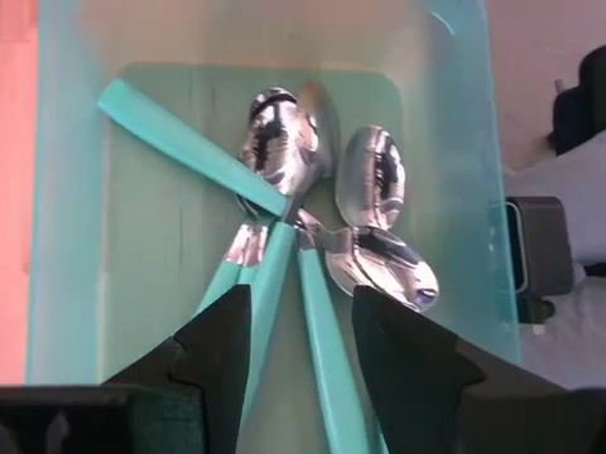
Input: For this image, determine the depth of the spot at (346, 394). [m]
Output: 0.203 meters.
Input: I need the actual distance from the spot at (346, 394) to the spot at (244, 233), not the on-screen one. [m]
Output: 0.094 meters.
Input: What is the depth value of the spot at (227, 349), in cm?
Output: 7.1 centimeters.
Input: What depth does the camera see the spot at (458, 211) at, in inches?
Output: 9.2 inches.
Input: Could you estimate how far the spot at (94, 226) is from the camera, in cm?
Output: 19.8 centimeters.
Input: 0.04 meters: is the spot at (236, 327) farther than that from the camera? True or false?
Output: True.
